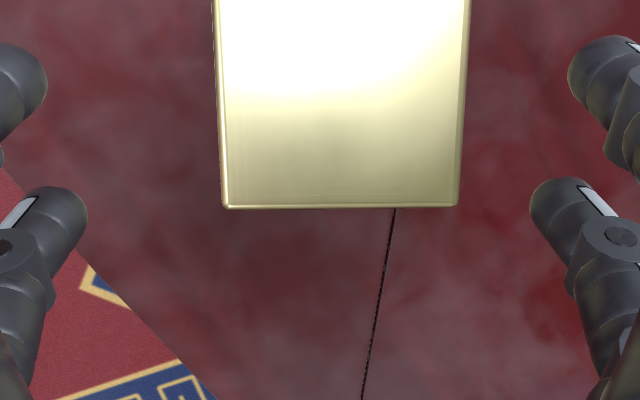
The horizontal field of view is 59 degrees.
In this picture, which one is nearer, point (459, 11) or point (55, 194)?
point (55, 194)

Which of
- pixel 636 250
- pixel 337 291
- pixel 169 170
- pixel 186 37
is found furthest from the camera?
pixel 337 291

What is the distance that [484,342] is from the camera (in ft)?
1.214

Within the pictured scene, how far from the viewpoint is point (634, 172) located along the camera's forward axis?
99mm

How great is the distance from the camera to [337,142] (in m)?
0.208

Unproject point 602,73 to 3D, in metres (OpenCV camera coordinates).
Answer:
(0.057, -0.025, 0.114)

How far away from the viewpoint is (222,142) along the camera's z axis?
0.681 ft

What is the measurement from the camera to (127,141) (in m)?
0.326

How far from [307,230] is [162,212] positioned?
0.088 meters

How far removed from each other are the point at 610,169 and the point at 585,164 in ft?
0.053

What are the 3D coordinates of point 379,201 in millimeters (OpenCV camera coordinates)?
(23, 1, 215)

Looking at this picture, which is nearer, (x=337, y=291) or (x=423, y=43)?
(x=423, y=43)

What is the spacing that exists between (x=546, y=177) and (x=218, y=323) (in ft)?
0.730

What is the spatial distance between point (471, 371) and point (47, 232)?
1.033 feet

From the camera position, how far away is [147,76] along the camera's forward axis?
31.6 cm

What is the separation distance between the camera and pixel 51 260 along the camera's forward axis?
12.8 centimetres

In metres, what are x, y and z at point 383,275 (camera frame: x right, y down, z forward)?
(0.040, 0.048, 0.356)

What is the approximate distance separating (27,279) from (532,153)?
29.2 centimetres

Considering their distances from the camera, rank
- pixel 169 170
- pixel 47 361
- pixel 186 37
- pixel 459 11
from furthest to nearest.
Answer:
pixel 47 361 > pixel 169 170 > pixel 186 37 > pixel 459 11

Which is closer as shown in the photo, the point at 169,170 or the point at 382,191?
the point at 382,191

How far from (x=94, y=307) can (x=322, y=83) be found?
3.660 ft

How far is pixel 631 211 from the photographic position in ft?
1.143

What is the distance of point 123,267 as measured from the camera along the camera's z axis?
0.347 meters
